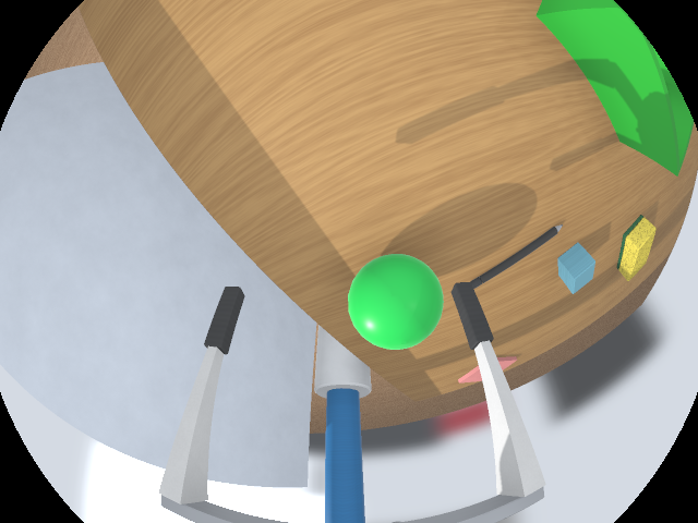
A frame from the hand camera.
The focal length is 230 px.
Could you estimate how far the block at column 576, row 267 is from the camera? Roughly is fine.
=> 16 cm.
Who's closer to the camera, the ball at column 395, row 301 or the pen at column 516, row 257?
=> The ball.
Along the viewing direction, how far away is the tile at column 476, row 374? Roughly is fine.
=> 34 cm.
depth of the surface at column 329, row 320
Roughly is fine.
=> 23 cm.
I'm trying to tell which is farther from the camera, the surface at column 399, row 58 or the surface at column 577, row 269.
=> The surface at column 577, row 269.
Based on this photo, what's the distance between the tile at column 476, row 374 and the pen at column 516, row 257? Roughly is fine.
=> 28 cm.
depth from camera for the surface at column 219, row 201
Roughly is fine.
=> 14 cm.
